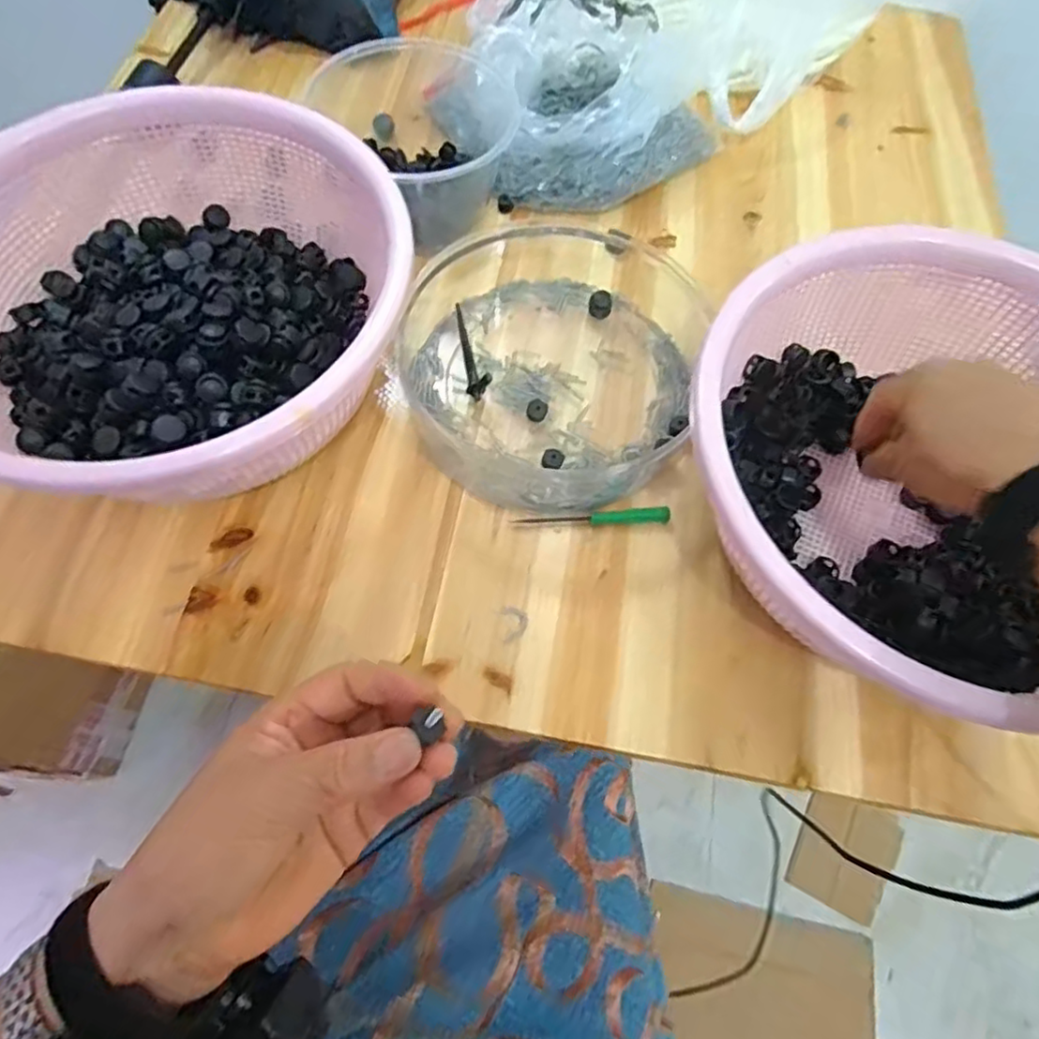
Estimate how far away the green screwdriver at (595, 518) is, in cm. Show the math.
Edges: (512, 521), (671, 516)
Actual size across the line of sight ≈ 9.8 cm
Apparent size = √((671 − 512)² + (521 − 516)²) = 159 px
Focal length ≈ 660 px
Distance from the camera = focal length × actual size / apparent size = 660 × 9.8 / 159 = 40.7 cm
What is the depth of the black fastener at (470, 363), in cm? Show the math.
Edges: (460, 304), (474, 400)
Actual size across the line of sight ≈ 6.6 cm
Apparent size = √((474 − 460)² + (400 − 304)²) = 97 px
Distance from the camera = focal length × actual size / apparent size = 660 × 6.6 / 97 = 44.9 cm
